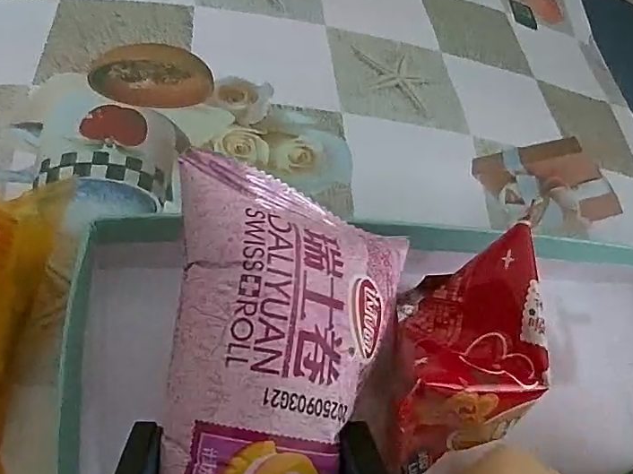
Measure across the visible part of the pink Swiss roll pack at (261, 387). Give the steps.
Real size ≈ 3.8 cm
Edges: (168, 380), (357, 396)
Size in the image = √((357 - 168)² + (396 - 380)²) = 190 px
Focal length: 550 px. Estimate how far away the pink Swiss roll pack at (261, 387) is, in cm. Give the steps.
Depth = focal length × real size / size in the image = 550 × 3.8 / 190 = 11.0 cm
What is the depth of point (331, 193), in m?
0.209
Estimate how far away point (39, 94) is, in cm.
20.3
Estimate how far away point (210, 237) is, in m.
0.114
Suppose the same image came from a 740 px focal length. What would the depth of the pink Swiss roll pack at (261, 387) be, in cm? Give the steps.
Depth = focal length × real size / size in the image = 740 × 3.8 / 190 = 14.8 cm
